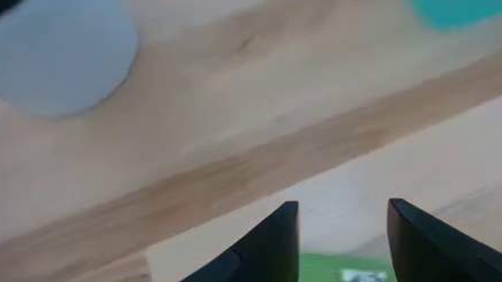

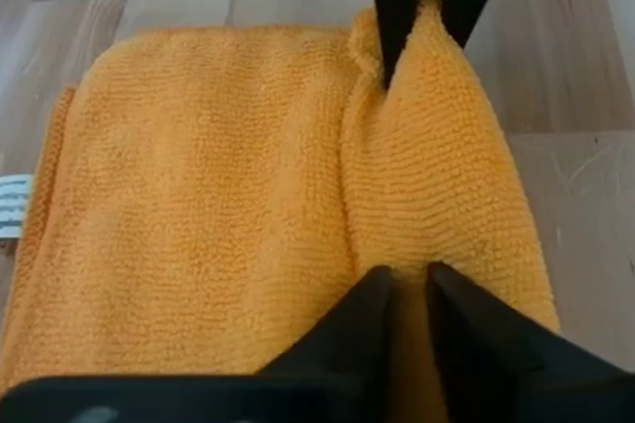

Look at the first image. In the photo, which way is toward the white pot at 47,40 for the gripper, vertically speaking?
up
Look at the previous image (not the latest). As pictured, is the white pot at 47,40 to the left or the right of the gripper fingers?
left
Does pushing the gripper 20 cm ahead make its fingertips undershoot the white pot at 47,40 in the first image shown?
No
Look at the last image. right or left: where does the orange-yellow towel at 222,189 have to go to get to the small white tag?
left
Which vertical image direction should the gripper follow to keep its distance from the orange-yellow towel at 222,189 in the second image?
down
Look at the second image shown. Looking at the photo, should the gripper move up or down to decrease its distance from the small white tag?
up
